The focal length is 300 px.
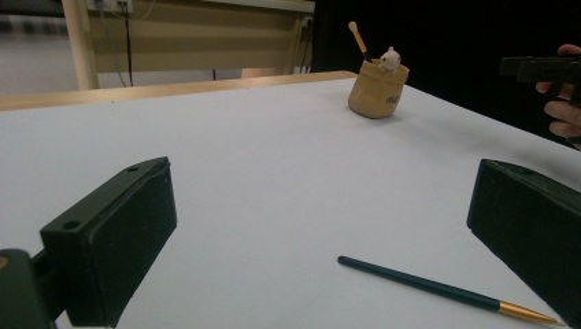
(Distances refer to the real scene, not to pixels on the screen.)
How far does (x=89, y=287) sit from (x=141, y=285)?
13.2cm

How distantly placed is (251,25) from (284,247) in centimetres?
172.0

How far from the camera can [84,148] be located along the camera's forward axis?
0.892 ft

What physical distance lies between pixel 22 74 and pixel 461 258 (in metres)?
2.618

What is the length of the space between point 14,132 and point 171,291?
237 millimetres

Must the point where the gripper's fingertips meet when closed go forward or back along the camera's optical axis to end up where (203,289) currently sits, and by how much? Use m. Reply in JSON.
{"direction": "forward", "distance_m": 0.064}

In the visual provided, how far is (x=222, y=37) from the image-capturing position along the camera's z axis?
1.631m

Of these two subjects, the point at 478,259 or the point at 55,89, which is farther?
the point at 55,89

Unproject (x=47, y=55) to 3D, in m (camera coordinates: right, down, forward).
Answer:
(-1.878, -0.840, 2.285)

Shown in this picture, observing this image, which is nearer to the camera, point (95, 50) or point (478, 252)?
point (478, 252)

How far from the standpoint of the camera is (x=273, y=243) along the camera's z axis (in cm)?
21.6

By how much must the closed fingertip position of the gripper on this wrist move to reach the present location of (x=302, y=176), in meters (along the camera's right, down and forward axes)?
(0.002, 0.006, 0.185)

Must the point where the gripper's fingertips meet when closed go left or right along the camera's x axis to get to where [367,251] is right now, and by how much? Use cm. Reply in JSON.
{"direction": "right", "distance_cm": 4.9}

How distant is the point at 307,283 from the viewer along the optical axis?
7.58 inches

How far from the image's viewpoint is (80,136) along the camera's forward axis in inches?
11.31

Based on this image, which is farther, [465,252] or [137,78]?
[137,78]

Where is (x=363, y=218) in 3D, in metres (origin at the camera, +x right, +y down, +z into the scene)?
(0.065, 0.048, 0.257)

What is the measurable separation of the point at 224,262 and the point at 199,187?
8.2 centimetres

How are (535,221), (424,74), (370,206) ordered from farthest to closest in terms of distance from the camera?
(424,74) → (370,206) → (535,221)

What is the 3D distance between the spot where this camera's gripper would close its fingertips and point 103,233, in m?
0.072

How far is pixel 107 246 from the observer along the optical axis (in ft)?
0.198

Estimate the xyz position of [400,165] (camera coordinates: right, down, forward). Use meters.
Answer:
(0.133, 0.002, 0.352)

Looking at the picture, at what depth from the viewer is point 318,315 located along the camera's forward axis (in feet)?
0.572

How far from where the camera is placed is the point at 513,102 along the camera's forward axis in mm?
865

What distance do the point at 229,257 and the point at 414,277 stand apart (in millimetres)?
128

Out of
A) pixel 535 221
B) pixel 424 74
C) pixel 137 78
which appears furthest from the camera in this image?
pixel 137 78

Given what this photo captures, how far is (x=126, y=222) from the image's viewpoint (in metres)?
0.067
